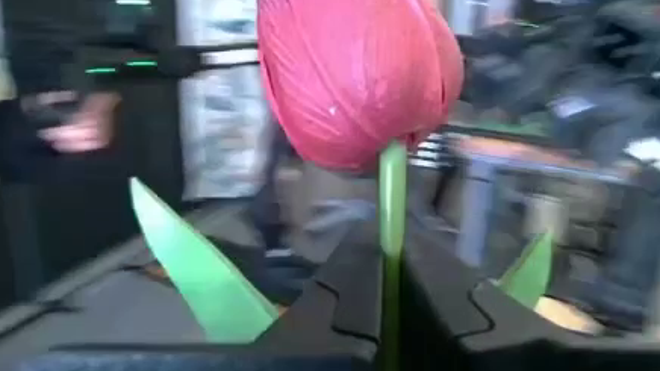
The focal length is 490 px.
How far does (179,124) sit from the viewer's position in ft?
9.58

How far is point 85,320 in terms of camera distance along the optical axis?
2.22 meters

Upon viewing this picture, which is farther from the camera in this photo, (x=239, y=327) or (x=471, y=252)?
(x=471, y=252)

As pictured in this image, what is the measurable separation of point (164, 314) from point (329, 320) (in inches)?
95.20

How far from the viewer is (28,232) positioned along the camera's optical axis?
2173 mm

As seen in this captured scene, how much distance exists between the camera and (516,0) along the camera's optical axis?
3.06m

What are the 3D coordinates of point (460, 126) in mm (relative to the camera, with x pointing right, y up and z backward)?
(657, 298, -2457)

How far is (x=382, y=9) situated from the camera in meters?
0.08

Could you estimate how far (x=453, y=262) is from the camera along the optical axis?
0.270 feet

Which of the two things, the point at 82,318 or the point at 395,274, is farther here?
the point at 82,318

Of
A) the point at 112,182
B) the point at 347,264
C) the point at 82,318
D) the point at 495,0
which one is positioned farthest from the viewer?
the point at 495,0

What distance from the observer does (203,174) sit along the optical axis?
10.294 feet

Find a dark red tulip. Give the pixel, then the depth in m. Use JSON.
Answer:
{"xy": [353, 38], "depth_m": 0.083}

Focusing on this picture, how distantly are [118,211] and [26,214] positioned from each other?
1.703 ft

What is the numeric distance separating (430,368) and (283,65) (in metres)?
0.06

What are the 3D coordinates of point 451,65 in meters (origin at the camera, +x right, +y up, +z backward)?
(0.022, 0.022, -0.090)

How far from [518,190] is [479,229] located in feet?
4.06

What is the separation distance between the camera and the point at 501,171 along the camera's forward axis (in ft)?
7.02
